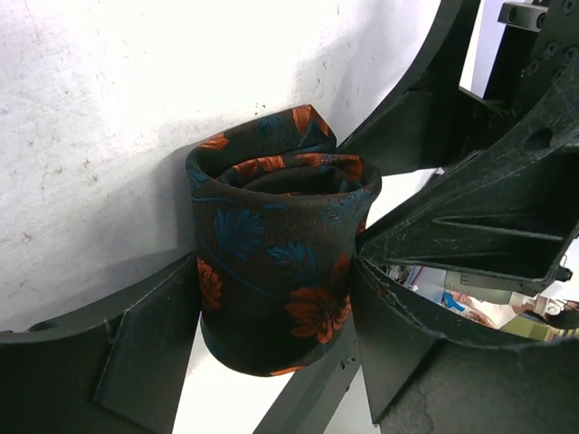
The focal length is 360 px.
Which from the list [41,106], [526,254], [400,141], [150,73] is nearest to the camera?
[41,106]

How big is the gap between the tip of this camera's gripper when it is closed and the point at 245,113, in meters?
0.066

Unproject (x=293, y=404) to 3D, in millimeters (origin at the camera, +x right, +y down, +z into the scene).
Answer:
(5, 144, 277)

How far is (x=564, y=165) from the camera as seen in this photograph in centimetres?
13.6

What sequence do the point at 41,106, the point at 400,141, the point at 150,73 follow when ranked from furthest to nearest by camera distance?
the point at 400,141
the point at 150,73
the point at 41,106

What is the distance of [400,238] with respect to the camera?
151 mm

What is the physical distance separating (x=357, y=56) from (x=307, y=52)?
60 mm

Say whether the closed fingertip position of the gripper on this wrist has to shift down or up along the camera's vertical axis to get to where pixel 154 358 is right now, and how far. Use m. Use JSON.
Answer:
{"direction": "down", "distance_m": 0.020}

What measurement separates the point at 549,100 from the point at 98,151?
0.147 meters

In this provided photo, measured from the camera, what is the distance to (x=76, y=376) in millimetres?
61

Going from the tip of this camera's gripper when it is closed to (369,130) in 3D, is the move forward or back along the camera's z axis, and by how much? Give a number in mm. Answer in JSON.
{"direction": "forward", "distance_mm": 50}

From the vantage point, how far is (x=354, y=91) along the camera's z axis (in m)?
0.233

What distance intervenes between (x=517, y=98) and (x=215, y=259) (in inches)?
6.07

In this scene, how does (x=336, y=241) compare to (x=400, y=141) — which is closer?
(x=336, y=241)

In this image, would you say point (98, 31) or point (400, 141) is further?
point (400, 141)

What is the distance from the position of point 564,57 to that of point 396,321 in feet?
0.431

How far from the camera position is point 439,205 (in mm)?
143

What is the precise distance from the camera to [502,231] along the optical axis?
149 mm

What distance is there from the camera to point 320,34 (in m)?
0.186

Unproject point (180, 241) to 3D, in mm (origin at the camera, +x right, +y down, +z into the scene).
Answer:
(-43, 8, 142)

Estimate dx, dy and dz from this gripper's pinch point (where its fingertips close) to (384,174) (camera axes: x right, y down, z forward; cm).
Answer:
(6.5, -4.6, 7.0)

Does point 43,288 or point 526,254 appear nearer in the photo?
point 43,288

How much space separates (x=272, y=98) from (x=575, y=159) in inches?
4.94

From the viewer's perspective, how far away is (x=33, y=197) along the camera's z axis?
0.095m

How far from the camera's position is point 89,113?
10.2 centimetres

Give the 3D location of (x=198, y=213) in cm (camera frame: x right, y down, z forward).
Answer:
(-3.1, -0.2, 12.2)

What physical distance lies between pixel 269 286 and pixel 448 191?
79mm
